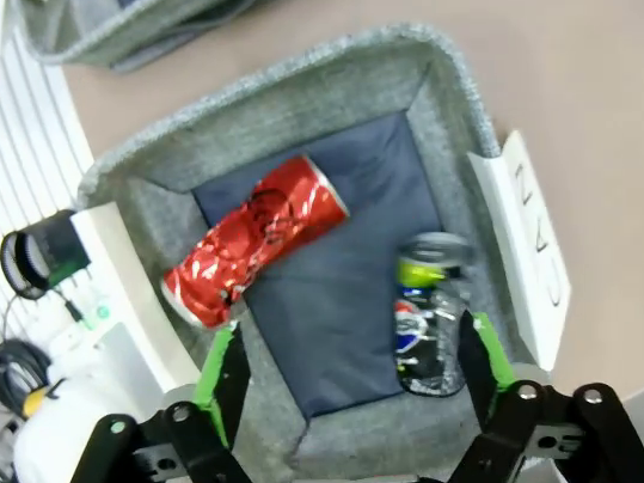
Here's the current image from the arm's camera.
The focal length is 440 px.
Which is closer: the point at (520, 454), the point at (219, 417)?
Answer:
point at (520, 454)
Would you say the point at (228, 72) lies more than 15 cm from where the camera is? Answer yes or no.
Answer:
Yes
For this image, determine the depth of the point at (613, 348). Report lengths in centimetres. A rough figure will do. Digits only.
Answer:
30
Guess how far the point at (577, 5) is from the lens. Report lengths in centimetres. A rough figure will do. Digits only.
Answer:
24
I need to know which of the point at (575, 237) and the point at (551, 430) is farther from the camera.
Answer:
point at (575, 237)
